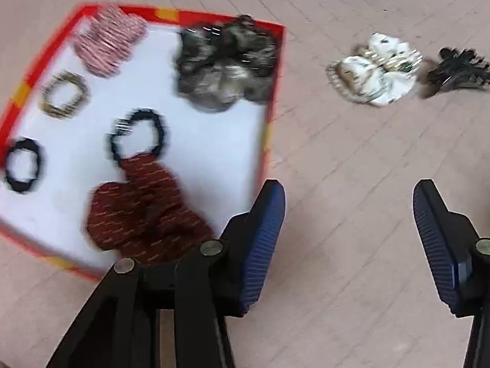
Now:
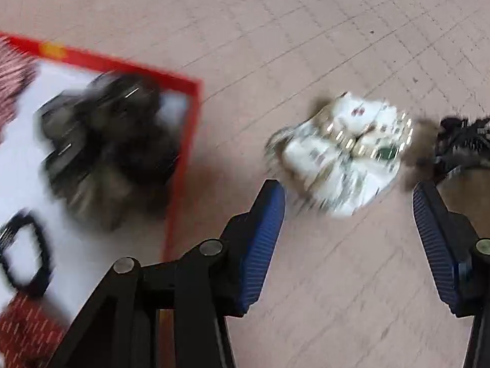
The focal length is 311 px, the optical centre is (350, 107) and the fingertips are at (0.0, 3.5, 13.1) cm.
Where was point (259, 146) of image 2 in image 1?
[323, 67]
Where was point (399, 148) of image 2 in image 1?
[413, 65]
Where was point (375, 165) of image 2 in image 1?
[399, 75]
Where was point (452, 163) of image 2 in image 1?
[450, 75]
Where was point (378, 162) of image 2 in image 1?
[401, 72]
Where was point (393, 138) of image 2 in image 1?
[409, 59]
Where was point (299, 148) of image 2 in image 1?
[350, 61]
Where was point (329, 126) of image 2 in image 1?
[366, 52]
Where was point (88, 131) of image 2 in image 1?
[217, 44]
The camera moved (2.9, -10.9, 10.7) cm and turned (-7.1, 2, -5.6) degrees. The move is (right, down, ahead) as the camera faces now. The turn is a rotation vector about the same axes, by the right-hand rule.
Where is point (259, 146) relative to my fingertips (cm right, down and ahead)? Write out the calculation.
In image 1: (323, 67)
Lens distortion: small
With the camera's turn undone = (323, 67) rotated by (7.1, -2, 5.6) degrees = (317, 24)
Shift in y = 24 - 146 = -122 px
Pixels from centre = 24 - 107 = -83 px
Depth = (focal length * move down - pixels from centre * move ahead) / shift = (311 * (-10.9) - (-83) * 10.7) / (-122) = (-3389.9 - (-888.1)) / (-122) = -2501.8 / (-122) = 20.5 cm
Right of the camera ~ -6.2 cm
Down from the camera ~ 2.7 cm
Offset = (right, down, depth) - fingertips = (-6.2, 2.7, 20.5) - (0.0, 3.5, 13.1) = (-6.2, -0.8, 7.4) cm
If I closed now, would that point be between the fingertips? no
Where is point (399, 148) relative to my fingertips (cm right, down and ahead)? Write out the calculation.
In image 1: (413, 65)
Lens distortion: small
With the camera's turn undone = (413, 65) rotated by (7.1, -2, 5.6) degrees = (409, 31)
Shift in y = 31 - 148 = -117 px
Pixels from centre = 31 - 107 = -76 px
Depth = (focal length * move down - pixels from centre * move ahead) / shift = (311 * (-10.9) - (-76) * 10.7) / (-117) = (-3389.9 - (-813.2)) / (-117) = -2576.7 / (-117) = 22.0 cm
Right of the camera = (x - centre x) * depth / focal length = (399 - 350) * 22.0 / 311 = 3.5 cm
Down from the camera = (y - centre y) * depth / focal length = (148 - 107) * 22.0 / 311 = 2.9 cm
Offset = (right, down, depth) - fingertips = (3.5, 2.9, 22.0) - (0.0, 3.5, 13.1) = (3.5, -0.6, 8.9) cm
If I closed now, would that point be between the fingertips? no
